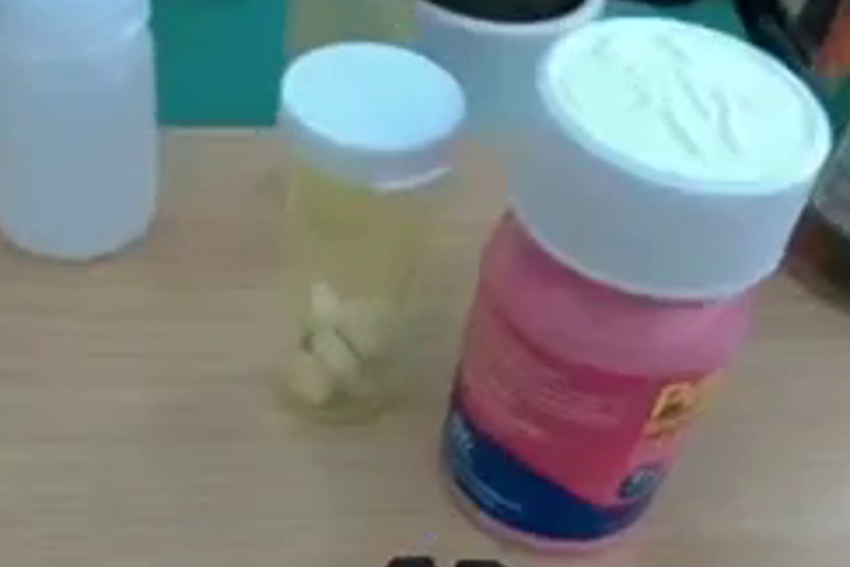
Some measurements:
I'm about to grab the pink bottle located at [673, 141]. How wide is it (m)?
approximately 0.036 metres
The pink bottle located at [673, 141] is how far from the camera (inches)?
approximately 5.3 inches
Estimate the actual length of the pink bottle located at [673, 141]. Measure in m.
approximately 0.082 metres
